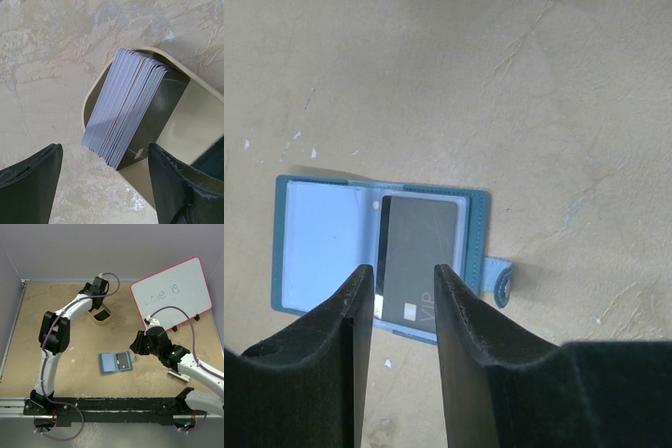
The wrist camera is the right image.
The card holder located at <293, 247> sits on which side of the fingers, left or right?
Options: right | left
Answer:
left
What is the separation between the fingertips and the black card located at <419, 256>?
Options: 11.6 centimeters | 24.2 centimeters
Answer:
11.6 centimeters
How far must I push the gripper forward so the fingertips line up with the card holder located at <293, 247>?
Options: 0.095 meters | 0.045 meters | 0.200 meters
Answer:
0.095 meters
